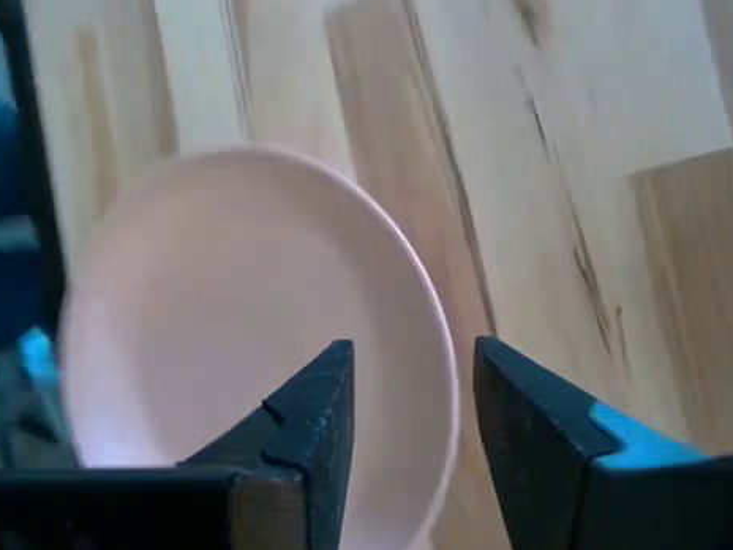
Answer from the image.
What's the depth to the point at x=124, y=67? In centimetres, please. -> ~27.0 centimetres
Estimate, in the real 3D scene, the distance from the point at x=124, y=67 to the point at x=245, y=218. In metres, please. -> ~0.114 metres
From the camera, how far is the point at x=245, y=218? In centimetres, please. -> ~24.2 centimetres
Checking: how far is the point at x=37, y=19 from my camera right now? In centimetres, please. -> ~29.6 centimetres
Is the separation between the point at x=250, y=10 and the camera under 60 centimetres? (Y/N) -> Y
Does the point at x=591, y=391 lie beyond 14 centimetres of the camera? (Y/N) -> Y
